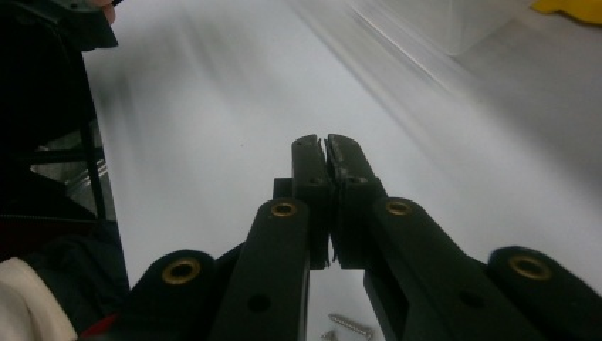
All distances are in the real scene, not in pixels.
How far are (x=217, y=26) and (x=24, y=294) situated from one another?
0.287 meters

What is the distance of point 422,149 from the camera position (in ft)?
0.606

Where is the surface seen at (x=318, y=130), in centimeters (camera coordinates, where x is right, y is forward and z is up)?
(1.3, 21.6, 2.9)

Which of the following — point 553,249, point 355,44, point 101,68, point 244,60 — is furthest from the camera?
point 101,68

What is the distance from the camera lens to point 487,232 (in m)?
0.155

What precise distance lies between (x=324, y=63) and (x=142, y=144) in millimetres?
172

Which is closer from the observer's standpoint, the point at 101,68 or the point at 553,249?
the point at 553,249

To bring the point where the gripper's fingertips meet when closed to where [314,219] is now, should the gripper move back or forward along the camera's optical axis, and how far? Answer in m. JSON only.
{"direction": "back", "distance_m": 0.027}

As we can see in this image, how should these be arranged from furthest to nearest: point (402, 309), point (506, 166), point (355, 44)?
point (355, 44), point (506, 166), point (402, 309)

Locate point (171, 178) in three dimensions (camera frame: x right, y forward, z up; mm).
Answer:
(-102, 243, -5)

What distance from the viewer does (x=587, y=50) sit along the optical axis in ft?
0.581

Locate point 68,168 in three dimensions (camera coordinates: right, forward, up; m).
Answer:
(-0.950, 1.257, 0.012)

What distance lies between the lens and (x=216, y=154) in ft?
0.778

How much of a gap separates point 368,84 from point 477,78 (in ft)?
0.224

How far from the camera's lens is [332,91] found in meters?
0.225

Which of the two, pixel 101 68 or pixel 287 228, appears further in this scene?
pixel 101 68

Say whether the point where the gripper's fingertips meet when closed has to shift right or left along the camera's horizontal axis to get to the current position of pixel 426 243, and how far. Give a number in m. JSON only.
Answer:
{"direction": "right", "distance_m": 0.018}

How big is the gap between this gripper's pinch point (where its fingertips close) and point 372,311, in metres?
0.083

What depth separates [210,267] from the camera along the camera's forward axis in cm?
6.1

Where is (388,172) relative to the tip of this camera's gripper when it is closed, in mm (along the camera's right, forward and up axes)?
(44, 73, 7)

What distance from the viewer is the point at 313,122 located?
219mm

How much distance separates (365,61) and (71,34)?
0.179 metres

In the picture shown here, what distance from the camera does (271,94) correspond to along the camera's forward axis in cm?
24.4

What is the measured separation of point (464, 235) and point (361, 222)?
0.102 metres

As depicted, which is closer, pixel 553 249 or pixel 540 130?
pixel 553 249

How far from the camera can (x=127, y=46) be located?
34.6 cm

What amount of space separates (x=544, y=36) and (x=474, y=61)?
41 mm
